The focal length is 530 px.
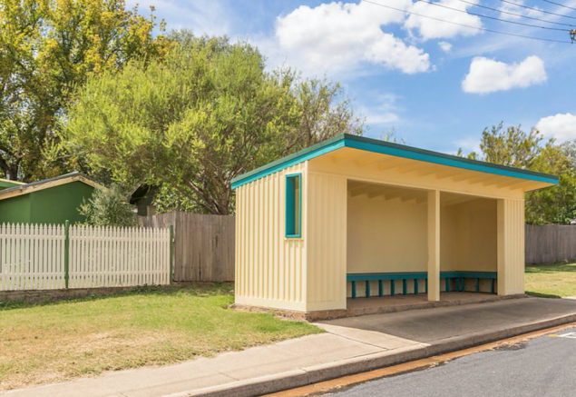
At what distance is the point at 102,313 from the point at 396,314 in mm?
5656

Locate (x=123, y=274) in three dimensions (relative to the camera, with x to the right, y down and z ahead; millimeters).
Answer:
(-4193, 1946, 13516)

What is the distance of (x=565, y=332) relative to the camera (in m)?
9.65

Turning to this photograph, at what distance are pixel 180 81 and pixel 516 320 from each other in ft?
39.4

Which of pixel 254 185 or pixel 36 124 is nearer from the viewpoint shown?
pixel 254 185

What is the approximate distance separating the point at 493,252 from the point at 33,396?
1204 cm

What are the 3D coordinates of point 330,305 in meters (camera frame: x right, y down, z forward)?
(0.78, 1.95, 9.64)

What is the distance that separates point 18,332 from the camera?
812 centimetres

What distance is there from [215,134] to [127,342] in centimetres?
892

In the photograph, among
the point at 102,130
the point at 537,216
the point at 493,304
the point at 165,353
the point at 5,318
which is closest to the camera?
the point at 165,353

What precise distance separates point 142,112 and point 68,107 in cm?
890

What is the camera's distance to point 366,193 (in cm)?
1270

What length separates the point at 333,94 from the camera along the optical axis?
20.8 meters

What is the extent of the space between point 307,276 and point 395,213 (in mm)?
4827

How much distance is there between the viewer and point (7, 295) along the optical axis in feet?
38.8

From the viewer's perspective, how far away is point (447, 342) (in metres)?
8.05

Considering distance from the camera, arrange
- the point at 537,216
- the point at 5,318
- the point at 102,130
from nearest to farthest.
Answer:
the point at 5,318
the point at 102,130
the point at 537,216

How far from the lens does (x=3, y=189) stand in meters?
17.7

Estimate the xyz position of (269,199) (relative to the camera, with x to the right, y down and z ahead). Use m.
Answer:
(-0.35, 0.02, 10.33)

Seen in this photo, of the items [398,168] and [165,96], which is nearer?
[398,168]

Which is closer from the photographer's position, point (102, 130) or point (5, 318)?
point (5, 318)

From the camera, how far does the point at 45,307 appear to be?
37.2 ft

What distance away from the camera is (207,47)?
1806 centimetres
